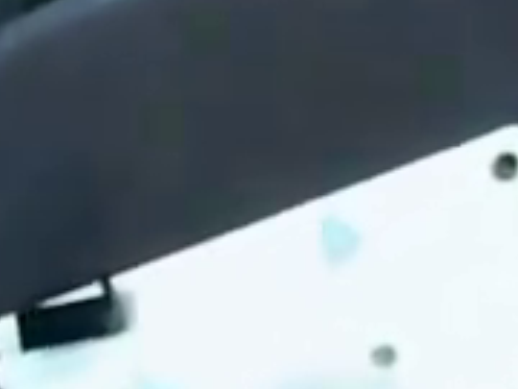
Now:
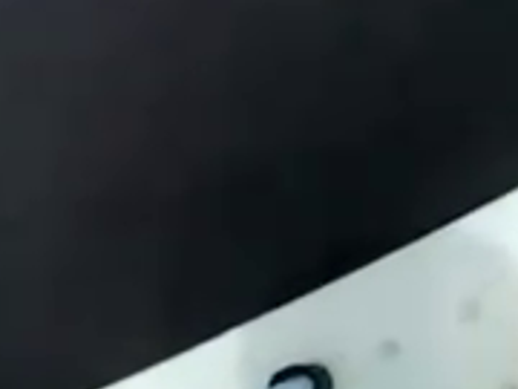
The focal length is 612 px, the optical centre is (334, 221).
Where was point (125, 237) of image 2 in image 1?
[233, 155]
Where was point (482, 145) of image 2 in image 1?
[433, 125]
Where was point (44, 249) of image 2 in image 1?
[177, 158]
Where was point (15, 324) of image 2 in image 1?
[151, 200]
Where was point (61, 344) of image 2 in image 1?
[184, 212]
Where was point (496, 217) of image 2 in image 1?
[436, 157]
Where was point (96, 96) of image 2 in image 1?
[219, 77]
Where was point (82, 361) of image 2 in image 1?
[197, 221]
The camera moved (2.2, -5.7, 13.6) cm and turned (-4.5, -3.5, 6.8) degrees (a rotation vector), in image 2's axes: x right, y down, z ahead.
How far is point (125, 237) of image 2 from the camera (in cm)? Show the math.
Match in image 1: (233, 155)
Lens distortion: too large to triangulate
Depth ≈ 16.6 cm
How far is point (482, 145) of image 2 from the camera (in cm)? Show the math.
Match in image 1: (433, 125)
Lens distortion: small
Corrected for the turn = (433, 125) rotated by (4.5, 3.5, -6.8) degrees = (458, 60)
Parallax in y = 60 − 145 = -85 px
Pixels from centre = 60 − 221 = -161 px
Depth = (focal length × move down − pixels from centre × move ahead) / parallax = (612 × (-5.7) − (-161) × 13.6) / (-85) = (-3488.4 − (-2189.6)) / (-85) = -1298.8 / (-85) = 15.3 cm
